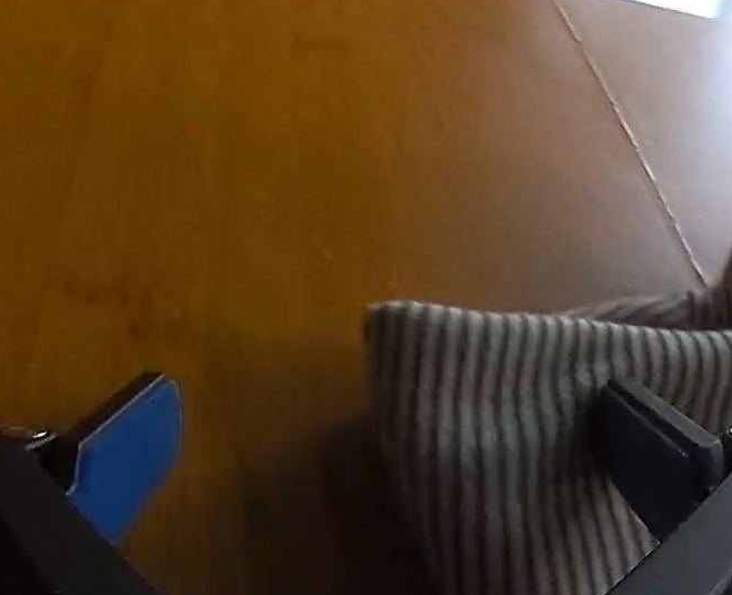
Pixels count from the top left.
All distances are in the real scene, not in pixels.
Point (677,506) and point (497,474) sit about four centimetres from each other.
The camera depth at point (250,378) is eighteen centimetres.
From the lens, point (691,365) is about fifteen centimetres away.
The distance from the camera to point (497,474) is fifteen centimetres.
